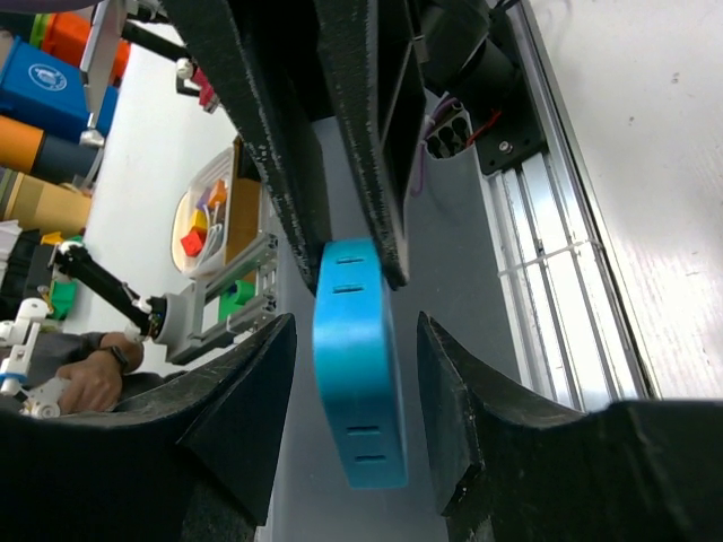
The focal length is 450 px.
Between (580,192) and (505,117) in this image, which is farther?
(505,117)

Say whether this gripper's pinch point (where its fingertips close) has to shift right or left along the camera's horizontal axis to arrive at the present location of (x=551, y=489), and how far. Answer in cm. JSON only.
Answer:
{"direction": "right", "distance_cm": 2.4}

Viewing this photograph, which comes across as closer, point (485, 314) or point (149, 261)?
point (485, 314)

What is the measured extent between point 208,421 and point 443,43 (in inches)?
15.70

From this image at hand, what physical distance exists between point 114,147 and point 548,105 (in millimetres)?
2486

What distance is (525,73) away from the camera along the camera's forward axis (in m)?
0.459

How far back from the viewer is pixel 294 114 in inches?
5.14

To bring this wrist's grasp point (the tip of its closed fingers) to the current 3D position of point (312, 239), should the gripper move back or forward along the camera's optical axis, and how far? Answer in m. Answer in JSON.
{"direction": "back", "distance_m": 0.021}

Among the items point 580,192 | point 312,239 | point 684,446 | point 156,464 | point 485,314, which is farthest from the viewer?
point 485,314

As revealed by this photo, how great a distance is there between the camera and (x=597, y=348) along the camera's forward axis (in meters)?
0.344

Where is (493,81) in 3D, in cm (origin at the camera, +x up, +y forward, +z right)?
(18.9, 44.5, 12.4)

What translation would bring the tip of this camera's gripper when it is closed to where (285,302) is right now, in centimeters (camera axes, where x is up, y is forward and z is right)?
(-3.6, 58.4, -13.5)

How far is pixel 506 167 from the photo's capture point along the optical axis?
17.77 inches

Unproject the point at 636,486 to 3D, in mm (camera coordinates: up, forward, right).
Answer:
(-15, 31, 19)

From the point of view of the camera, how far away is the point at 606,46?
1.329 ft

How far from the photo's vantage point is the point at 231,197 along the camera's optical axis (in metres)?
1.221

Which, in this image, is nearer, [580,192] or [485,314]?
[580,192]

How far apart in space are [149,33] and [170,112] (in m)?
0.783

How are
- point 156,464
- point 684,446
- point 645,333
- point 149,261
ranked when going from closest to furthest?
point 684,446 < point 156,464 < point 645,333 < point 149,261

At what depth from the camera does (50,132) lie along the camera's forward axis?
2.261 m

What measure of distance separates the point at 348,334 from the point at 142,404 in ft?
0.158

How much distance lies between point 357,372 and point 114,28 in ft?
2.887

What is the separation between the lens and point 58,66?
2277mm

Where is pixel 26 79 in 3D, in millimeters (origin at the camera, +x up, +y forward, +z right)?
(925, 2144, -1678)

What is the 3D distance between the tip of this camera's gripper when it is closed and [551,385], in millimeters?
275

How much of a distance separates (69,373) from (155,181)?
3.935ft

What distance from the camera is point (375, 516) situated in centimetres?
46.9
